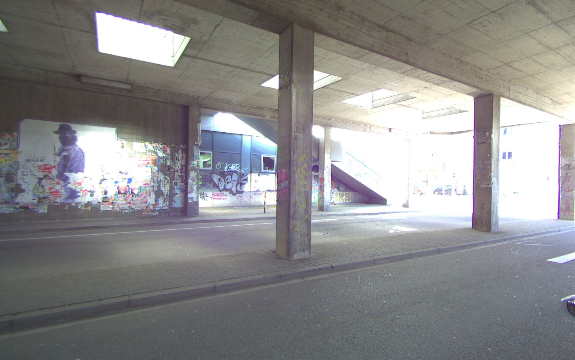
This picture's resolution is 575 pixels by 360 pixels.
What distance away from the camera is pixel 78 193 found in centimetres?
1046

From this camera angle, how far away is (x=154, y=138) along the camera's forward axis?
38.4ft

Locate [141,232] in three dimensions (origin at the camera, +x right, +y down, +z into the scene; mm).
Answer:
(-4205, 1376, 8379)

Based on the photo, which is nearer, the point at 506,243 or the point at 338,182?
the point at 506,243

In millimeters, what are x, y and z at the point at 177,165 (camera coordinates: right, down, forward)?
(-4647, -681, 12182)

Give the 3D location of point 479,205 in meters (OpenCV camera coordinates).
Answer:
(5.88, 0.70, 9.11)

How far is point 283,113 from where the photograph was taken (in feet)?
17.5

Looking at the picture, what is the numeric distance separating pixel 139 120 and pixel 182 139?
1.72 m

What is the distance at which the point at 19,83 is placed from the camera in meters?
9.59

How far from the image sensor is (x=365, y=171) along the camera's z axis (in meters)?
20.1

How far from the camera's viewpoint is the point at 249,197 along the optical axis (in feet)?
57.9

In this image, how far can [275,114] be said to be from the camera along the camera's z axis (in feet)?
18.1

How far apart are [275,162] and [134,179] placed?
8.17 metres

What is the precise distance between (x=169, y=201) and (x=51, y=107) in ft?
16.2

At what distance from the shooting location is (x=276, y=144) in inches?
218

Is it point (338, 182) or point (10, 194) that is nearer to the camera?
point (10, 194)

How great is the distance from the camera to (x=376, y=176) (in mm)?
20623

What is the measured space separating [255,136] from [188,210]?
706 centimetres

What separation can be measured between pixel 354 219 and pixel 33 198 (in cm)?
1148

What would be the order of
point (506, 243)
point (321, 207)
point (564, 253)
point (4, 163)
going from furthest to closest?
1. point (321, 207)
2. point (4, 163)
3. point (506, 243)
4. point (564, 253)

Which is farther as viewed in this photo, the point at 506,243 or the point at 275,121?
the point at 506,243

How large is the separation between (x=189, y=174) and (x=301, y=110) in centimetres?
822

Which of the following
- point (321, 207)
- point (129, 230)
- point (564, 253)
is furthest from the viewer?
point (321, 207)
